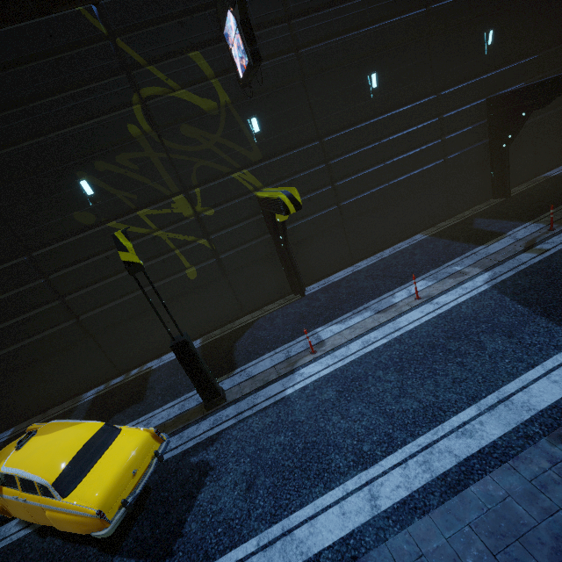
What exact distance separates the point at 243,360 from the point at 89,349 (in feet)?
22.6

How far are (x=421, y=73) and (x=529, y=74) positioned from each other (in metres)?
6.12

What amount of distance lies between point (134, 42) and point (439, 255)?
44.5 ft

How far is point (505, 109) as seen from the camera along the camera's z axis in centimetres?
1284

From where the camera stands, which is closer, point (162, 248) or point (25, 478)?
point (25, 478)

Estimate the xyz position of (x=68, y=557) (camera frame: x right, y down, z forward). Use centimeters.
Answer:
(-459, 596, 606)

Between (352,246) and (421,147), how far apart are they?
552 centimetres

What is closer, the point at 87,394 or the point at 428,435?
the point at 428,435

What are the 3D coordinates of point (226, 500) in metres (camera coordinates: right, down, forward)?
(-1.16, 4.65, 5.95)

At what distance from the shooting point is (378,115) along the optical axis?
12.6 metres

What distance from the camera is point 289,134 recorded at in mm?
11562

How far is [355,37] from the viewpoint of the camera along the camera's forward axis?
11000 millimetres

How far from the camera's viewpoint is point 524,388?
19.2 feet

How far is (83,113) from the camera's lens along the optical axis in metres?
9.34

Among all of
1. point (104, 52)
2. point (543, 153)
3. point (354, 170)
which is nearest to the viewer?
point (104, 52)

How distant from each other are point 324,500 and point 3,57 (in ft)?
47.7

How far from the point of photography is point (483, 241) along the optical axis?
38.3ft

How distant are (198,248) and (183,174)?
293 cm

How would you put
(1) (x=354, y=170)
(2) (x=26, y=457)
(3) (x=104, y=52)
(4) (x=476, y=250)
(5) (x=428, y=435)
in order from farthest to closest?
(1) (x=354, y=170) > (4) (x=476, y=250) > (3) (x=104, y=52) > (2) (x=26, y=457) > (5) (x=428, y=435)

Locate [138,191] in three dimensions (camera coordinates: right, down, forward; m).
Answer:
(-5.40, -3.37, 10.62)

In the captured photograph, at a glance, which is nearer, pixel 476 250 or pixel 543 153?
pixel 476 250

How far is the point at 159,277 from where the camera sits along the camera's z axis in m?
11.5

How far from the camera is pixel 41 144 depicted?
926cm
